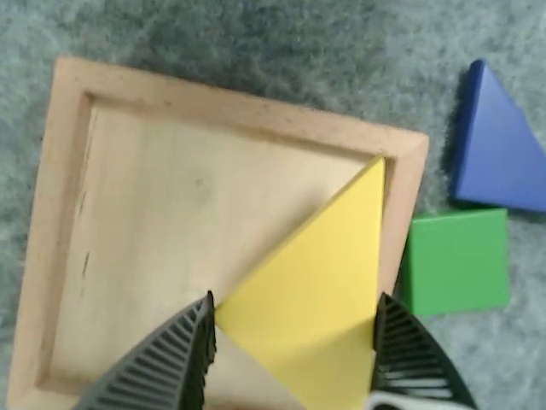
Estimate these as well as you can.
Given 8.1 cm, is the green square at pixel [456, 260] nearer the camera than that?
no

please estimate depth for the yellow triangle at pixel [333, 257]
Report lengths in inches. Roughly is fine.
about 4 in

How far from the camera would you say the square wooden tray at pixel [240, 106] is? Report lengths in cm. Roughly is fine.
about 13 cm

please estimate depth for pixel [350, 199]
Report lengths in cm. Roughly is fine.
about 10 cm

